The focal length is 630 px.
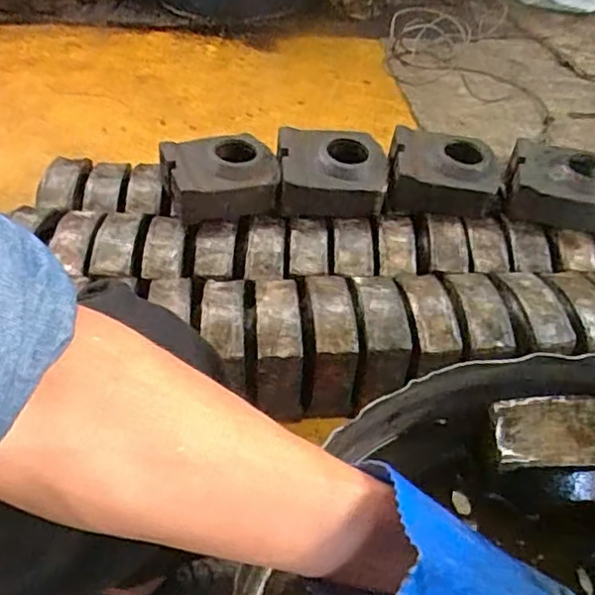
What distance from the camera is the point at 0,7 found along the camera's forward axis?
2502 mm

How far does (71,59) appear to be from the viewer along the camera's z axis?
202.2 centimetres

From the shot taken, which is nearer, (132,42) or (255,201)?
(255,201)

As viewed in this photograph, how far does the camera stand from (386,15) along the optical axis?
2.353 m

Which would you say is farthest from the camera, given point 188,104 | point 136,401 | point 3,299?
point 188,104

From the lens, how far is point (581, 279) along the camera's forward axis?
1.019m

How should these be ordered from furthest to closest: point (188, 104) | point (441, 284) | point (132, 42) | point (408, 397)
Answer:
point (132, 42) > point (188, 104) > point (441, 284) > point (408, 397)

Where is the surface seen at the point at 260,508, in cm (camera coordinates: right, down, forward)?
(-1.8, 10.5, 31.2)

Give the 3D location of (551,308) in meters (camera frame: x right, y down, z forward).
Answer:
(0.385, 0.017, 0.952)

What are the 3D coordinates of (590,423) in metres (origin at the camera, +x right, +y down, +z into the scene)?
(0.234, 0.101, 0.503)

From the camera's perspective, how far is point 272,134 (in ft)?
5.751

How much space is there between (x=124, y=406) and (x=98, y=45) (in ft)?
6.614

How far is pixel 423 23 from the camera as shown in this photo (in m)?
1.883

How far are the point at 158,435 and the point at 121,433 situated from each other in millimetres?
17

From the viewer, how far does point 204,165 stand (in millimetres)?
1072

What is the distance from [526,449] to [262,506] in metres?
0.274

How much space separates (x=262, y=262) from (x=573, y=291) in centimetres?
49.3

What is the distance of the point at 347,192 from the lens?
3.525 feet

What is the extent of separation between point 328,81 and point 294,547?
181.6 cm

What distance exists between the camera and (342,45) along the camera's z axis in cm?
208.8

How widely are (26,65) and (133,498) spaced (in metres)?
2.100

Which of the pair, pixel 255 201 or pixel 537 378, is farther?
pixel 255 201
